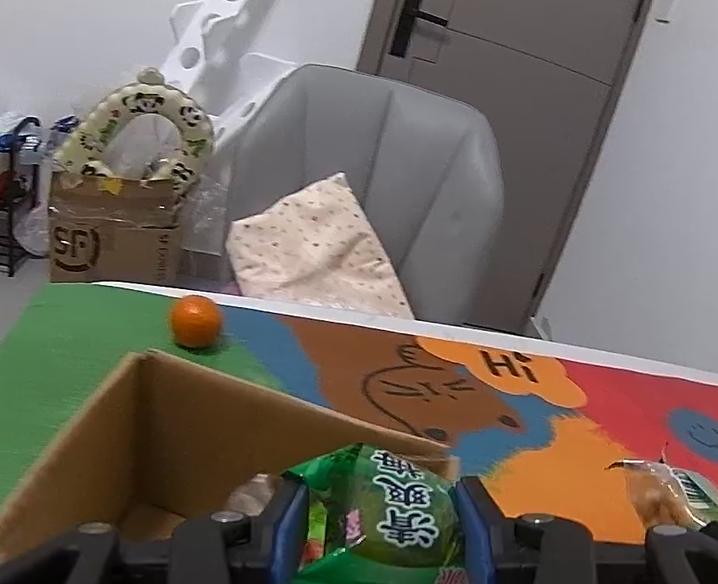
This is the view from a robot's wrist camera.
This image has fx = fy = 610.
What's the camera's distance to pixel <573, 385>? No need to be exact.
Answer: 22 inches
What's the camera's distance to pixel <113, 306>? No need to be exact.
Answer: 19 inches
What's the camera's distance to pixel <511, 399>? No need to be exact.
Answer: 20 inches
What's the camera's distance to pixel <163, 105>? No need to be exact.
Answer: 57 inches
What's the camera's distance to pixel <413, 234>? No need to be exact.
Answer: 43 inches
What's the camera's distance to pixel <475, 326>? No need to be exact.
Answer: 89 inches
